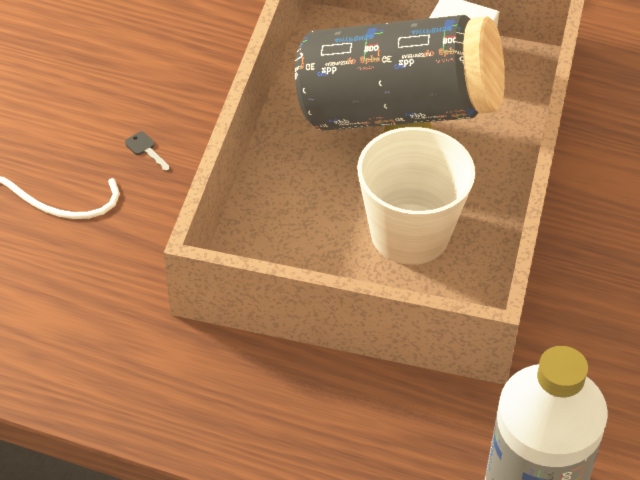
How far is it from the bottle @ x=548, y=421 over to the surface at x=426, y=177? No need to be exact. Around 305 mm.
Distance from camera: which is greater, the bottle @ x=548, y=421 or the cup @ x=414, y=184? The cup.
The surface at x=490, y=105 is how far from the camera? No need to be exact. Around 1151 mm.
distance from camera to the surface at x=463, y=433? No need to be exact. Around 1076 mm.
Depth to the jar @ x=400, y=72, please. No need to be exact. Around 1149 mm.
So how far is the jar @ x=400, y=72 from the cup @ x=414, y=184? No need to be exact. Around 96 mm.
